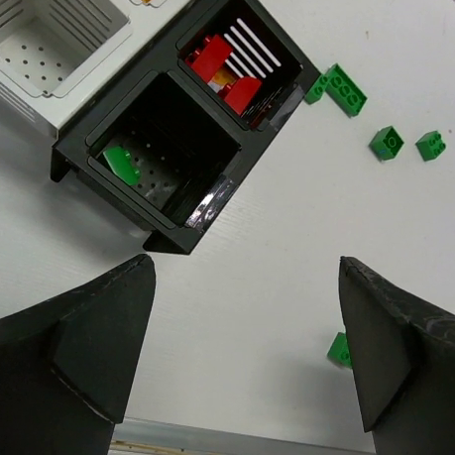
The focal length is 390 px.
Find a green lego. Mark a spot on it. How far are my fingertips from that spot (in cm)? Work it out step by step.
Where the fingertips would meet: at (245, 264), depth ≈ 14.9 cm
Green lego: at (387, 143), depth ≈ 51.4 cm
Forward = object depth - fingertip depth = 51.4 - 14.9 = 36.5 cm
Right of the fingertips ≈ 17.5 cm
Down from the fingertips ≈ -11.9 cm
Total distance = sqrt(forward^2 + right^2 + down^2) = sqrt(36.5^2 + 17.5^2 + (-11.9)^2) = 42.2 cm
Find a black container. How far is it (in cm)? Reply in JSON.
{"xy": [194, 150], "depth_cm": 33.4}
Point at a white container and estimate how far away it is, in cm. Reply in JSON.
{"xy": [43, 43], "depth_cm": 32.0}
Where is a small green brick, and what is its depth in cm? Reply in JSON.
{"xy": [342, 88], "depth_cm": 49.3}
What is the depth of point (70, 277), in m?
0.344
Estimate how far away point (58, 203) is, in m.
0.343
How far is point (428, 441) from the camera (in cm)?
7.3
